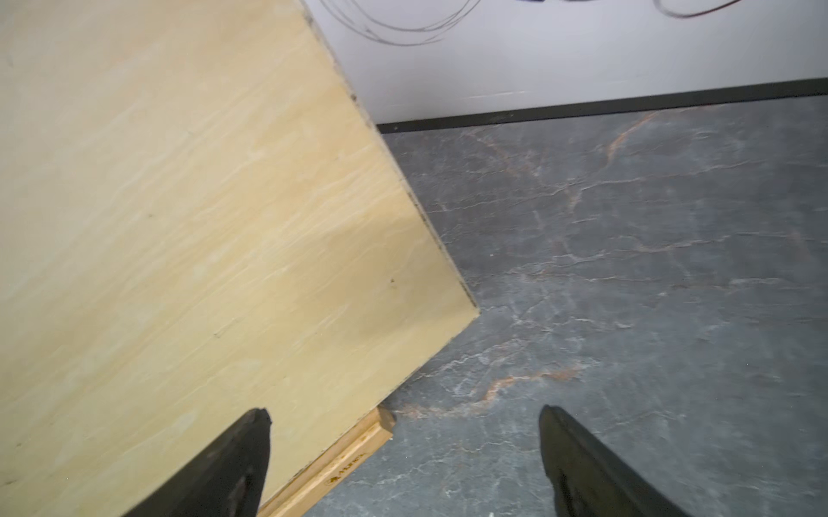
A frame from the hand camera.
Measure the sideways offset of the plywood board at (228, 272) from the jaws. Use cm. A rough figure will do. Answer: The sideways correction needed to align the end effector with the plywood board at (228, 272) is 9 centimetres left.
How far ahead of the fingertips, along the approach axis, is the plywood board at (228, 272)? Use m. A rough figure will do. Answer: The fingertips would draw even with the plywood board at (228, 272) after a forward move of 0.06 metres.
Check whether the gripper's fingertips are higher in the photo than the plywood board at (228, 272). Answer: No.
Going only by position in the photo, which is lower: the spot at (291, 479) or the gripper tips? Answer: In the photo, the spot at (291, 479) appears lower than the gripper tips.
